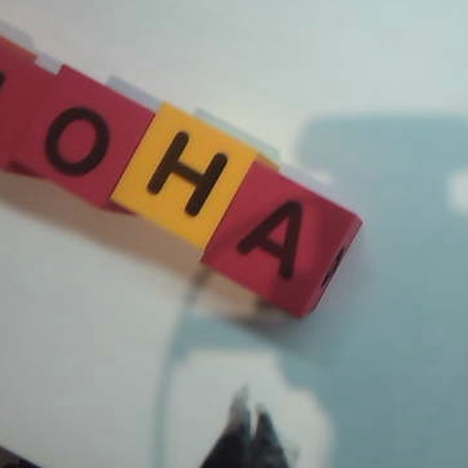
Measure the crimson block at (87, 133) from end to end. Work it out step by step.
Actual span ≈ 4.8 cm
Edge pixels: (61, 185), (111, 90)
Span in pixels = √((111 − 61)² + (185 − 90)²) = 107 px
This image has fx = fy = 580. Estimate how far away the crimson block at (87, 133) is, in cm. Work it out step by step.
Depth = focal length × actual span ÷ span in pixels = 580 × 4.8 ÷ 107 = 26.0 cm
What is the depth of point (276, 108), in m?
0.301
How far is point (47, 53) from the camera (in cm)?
32.0
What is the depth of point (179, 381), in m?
0.298
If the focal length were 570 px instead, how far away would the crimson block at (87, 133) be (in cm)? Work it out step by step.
Depth = focal length × actual span ÷ span in pixels = 570 × 4.8 ÷ 107 = 25.6 cm
